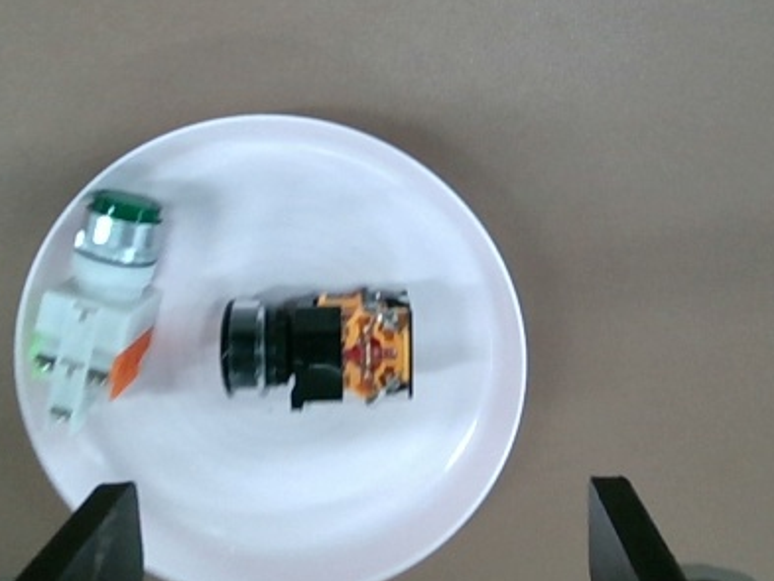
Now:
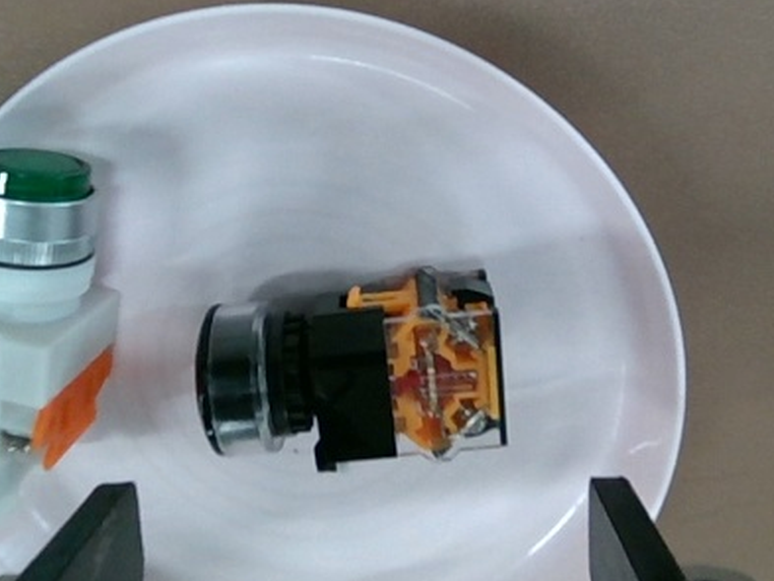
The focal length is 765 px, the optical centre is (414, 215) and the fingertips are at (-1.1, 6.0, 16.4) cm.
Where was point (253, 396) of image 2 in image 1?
[255, 357]
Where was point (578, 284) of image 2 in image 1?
[464, 302]
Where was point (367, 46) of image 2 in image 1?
[340, 144]
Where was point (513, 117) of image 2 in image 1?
[429, 195]
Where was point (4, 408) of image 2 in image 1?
[94, 353]
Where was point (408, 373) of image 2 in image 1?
[353, 347]
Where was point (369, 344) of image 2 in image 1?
[331, 327]
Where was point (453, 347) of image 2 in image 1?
[383, 332]
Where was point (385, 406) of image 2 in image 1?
[337, 368]
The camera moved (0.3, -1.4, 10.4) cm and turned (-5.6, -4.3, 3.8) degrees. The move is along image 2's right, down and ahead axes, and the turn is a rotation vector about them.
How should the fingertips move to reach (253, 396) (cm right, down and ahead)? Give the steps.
Same point in image 1: (255, 357)
Lens distortion: small
Corrected for the turn = (255, 357) rotated by (5.6, 4.3, -3.8) degrees = (323, 288)
Disparity in y = 288 - 396 = -108 px
Pixels from centre = 288 - 215 = 73 px
Depth = (focal length * move down - pixels from centre * move ahead) / disparity = (765 * (-1.4) - 73 * 10.4) / (-108) = (-1071 - 759.2) / (-108) = -1830.2 / (-108) = 16.9 cm
Right of the camera = (x - centre x) * depth / focal length = (253 - 414) * 16.9 / 765 = -3.6 cm
Down from the camera = (y - centre y) * depth / focal length = (396 - 215) * 16.9 / 765 = 4.0 cm
Offset = (right, down, depth) - fingertips = (-3.6, 4.0, 16.9) - (-1.1, 6.0, 16.4) = (-2.5, -2.0, 0.5) cm
Between the fingers? no
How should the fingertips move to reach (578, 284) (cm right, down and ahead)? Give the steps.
Same point in image 1: (464, 302)
Lens distortion: small
Corrected for the turn = (464, 302) rotated by (5.6, 4.3, -3.8) degrees = (525, 222)
Disparity in y = 222 - 284 = -62 px
Pixels from centre = 222 - 215 = 7 px
Depth = (focal length * move down - pixels from centre * move ahead) / disparity = (765 * (-1.4) - 7 * 10.4) / (-62) = (-1071 - 72.8) / (-62) = -1143.8 / (-62) = 18.4 cm
Right of the camera = (x - centre x) * depth / focal length = (578 - 414) * 18.4 / 765 = 3.9 cm
Down from the camera = (y - centre y) * depth / focal length = (284 - 215) * 18.4 / 765 = 1.7 cm
Offset = (right, down, depth) - fingertips = (3.9, 1.7, 18.4) - (-1.1, 6.0, 16.4) = (5.0, -4.3, 2.0) cm
Between the fingers? no
